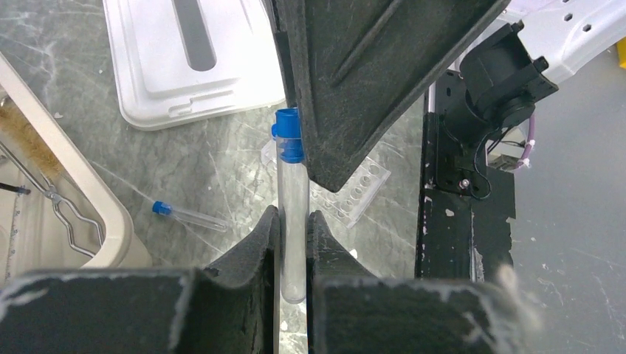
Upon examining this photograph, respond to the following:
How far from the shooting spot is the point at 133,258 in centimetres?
27.1

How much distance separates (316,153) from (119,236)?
16.3 centimetres

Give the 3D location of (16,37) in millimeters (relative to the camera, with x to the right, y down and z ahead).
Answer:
(-384, -185, 411)

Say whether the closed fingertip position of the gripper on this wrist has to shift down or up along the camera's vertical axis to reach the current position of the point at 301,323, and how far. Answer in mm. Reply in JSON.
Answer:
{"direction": "down", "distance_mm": 131}

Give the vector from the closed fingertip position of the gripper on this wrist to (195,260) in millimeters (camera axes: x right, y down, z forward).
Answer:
(-117, 69, 187)

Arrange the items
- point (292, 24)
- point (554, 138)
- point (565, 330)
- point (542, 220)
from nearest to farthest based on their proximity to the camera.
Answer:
point (292, 24), point (565, 330), point (542, 220), point (554, 138)

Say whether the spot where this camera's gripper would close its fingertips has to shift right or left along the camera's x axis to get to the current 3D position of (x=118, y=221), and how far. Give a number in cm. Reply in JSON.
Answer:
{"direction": "left", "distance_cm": 11.7}

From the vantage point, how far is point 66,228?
1.057ft

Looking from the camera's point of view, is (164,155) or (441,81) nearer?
(164,155)

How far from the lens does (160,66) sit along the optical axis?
40.4 centimetres

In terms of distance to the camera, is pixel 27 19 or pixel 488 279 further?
pixel 27 19

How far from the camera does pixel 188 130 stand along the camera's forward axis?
0.393 m

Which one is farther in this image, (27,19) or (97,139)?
(27,19)

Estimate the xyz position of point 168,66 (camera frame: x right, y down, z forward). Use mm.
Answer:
(-184, -145, 406)

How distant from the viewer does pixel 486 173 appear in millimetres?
419

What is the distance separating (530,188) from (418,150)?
15.8cm

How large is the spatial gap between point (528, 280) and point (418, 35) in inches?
15.59

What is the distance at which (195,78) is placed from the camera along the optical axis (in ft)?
1.326

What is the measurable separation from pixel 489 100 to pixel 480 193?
4.99 inches

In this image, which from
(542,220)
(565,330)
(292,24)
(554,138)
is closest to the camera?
(292,24)

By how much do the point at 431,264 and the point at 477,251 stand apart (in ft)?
0.204

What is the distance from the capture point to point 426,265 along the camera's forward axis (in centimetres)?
36.6

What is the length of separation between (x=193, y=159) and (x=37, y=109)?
166mm

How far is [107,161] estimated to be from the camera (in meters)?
0.364

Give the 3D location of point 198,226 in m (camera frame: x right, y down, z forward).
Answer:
(-0.125, 0.052, 0.350)

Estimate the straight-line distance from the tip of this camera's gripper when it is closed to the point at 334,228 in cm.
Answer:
22.6

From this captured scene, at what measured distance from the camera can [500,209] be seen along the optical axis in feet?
1.327
